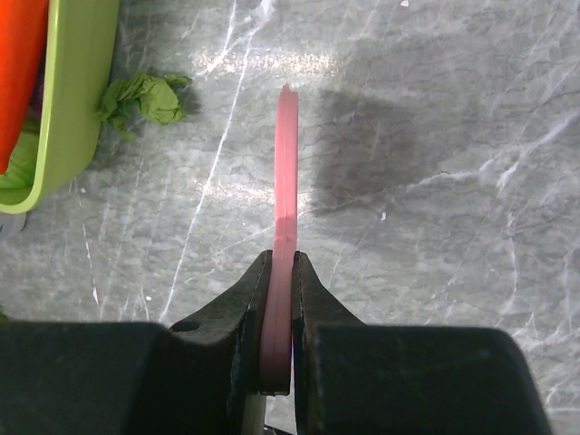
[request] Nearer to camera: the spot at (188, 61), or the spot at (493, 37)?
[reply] the spot at (493, 37)
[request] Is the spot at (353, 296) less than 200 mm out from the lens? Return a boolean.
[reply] false
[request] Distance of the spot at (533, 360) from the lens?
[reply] 286 mm
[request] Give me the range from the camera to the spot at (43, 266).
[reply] 468 mm
